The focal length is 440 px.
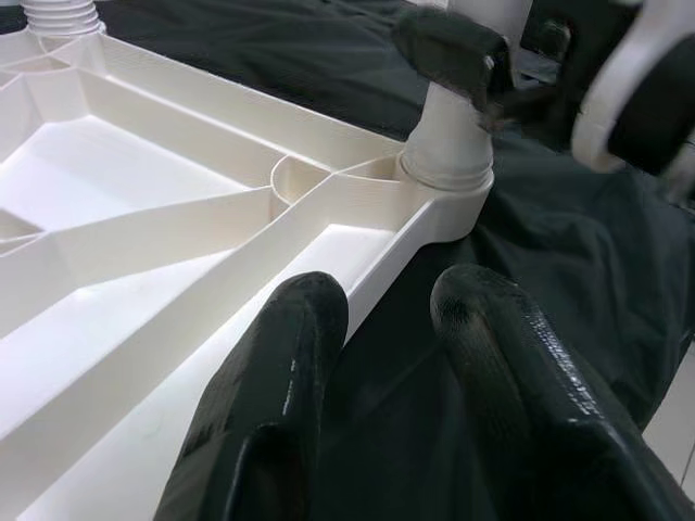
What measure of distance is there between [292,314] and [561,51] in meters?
0.125

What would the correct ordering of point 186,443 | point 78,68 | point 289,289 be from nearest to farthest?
point 186,443 < point 289,289 < point 78,68

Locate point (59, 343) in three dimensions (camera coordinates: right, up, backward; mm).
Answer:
(-114, -32, -173)

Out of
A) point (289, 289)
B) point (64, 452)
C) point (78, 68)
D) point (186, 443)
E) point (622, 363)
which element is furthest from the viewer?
point (78, 68)

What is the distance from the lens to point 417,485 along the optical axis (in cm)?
16.5

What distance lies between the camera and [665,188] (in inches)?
5.44

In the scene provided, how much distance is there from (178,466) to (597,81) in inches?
5.94

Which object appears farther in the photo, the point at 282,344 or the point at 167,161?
the point at 167,161

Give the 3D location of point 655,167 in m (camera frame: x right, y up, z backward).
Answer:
(0.091, 0.028, -0.132)

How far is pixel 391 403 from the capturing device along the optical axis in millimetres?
187

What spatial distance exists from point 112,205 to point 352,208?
128 mm

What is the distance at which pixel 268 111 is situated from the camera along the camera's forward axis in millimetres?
265

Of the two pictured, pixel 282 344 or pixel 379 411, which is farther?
pixel 379 411

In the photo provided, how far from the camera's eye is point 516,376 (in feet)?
0.204

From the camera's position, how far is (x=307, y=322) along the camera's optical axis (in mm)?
74

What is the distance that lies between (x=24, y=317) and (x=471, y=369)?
0.182 m

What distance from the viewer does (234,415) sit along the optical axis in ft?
0.189

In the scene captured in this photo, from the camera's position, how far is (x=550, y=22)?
5.41 inches

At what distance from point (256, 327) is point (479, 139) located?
16.7 cm

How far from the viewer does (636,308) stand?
23.0cm

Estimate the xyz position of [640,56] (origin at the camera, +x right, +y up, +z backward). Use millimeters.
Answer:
(79, 56, -121)

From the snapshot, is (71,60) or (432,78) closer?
(432,78)

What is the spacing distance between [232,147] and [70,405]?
0.557 ft
